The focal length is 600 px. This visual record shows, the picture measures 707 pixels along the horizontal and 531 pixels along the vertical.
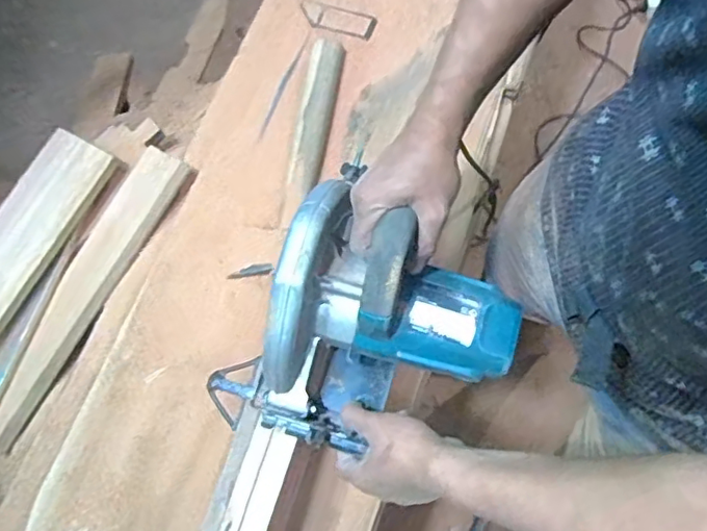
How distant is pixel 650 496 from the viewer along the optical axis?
0.34 metres

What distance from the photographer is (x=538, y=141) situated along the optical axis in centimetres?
156.1

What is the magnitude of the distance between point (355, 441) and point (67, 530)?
36.9 cm

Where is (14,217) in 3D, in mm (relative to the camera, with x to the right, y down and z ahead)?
(-473, -67, 869)

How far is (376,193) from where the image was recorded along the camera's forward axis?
1.597 feet

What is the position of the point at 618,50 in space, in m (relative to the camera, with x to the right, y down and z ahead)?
(0.706, -0.572, 1.578)

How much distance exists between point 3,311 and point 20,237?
0.351 ft

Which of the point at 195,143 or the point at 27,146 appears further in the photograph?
the point at 27,146

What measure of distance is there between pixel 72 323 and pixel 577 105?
1.32m

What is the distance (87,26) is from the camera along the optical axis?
6.523 ft

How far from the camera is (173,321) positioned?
76.8 centimetres

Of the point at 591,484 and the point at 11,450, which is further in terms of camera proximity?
the point at 11,450

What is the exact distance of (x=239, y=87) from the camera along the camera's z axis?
89.1 centimetres

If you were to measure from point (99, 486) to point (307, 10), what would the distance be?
0.70 meters

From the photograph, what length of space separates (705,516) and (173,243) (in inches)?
26.31

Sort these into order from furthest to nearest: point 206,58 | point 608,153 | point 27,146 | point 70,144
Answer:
1. point 27,146
2. point 206,58
3. point 70,144
4. point 608,153

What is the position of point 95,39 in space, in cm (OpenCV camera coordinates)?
(-82.8, -72.7, 199.6)

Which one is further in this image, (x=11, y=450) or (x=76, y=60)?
(x=76, y=60)

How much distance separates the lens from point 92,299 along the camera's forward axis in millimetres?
824

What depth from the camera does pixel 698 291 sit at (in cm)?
31.9

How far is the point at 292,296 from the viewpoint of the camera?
506mm

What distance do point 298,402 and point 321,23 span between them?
0.59m

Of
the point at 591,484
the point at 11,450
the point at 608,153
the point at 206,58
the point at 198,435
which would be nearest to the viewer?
the point at 591,484
